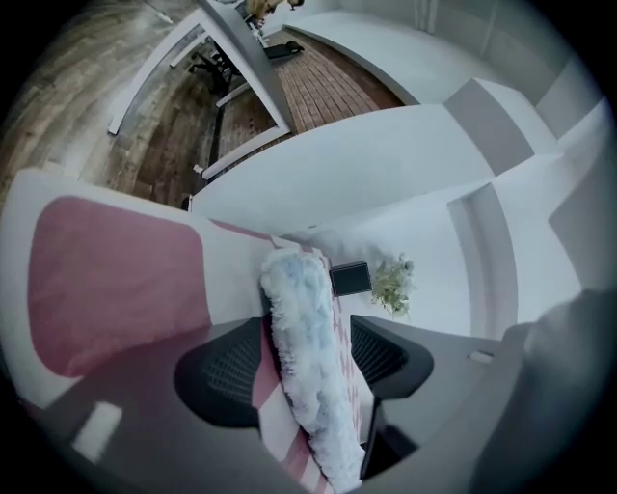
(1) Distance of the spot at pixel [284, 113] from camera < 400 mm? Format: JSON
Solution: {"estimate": false}
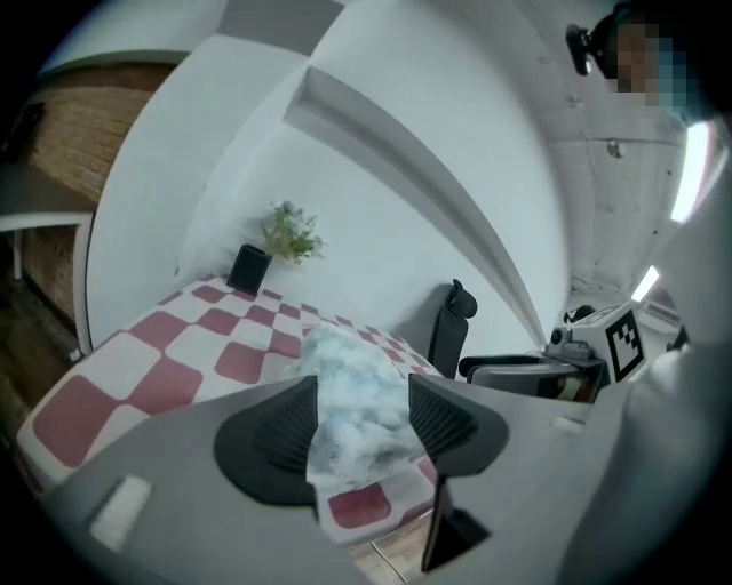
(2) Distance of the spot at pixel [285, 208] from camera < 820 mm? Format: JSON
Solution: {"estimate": true}
